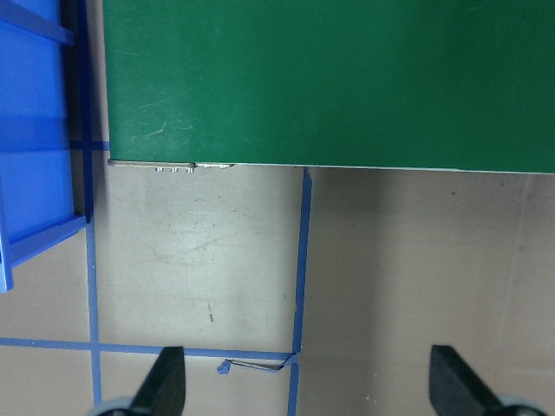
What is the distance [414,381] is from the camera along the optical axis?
486 mm

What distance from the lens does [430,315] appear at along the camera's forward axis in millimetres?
469

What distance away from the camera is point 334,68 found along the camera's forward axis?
13.78 inches

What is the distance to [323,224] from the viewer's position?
45.0 cm

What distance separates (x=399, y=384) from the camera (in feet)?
1.597

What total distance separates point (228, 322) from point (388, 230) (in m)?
0.215

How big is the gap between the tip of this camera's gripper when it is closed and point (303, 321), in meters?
0.321

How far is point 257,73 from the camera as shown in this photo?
352 millimetres

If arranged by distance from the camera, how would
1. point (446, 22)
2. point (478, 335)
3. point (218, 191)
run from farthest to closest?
point (478, 335) → point (218, 191) → point (446, 22)

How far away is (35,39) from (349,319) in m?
0.427

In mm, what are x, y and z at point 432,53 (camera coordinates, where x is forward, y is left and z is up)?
(347, -132, 135)

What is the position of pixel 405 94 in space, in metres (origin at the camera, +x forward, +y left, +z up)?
(0.354, -0.110, 0.102)

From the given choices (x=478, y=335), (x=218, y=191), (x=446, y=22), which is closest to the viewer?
(x=446, y=22)

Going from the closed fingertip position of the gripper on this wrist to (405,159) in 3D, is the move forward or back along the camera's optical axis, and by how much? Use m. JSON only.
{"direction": "forward", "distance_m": 0.204}

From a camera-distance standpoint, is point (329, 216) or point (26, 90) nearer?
point (26, 90)

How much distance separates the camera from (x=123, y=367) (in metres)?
0.486

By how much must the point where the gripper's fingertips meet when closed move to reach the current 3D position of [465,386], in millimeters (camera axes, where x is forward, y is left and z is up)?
(-42, -42, 6)

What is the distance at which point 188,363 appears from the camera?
484mm

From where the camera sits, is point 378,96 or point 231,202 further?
point 231,202

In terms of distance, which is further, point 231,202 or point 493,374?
point 493,374

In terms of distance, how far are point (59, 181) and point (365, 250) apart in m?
0.335

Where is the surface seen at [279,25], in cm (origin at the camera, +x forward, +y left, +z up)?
(34.4, 0.0, 15.8)

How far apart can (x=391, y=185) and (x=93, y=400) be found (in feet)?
1.455

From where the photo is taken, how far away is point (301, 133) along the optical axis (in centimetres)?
36.1

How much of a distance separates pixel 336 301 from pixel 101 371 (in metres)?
0.297

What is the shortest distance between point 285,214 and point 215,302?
133 millimetres

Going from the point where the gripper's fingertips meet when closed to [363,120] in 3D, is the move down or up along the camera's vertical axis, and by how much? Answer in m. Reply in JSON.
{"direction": "up", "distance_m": 0.137}
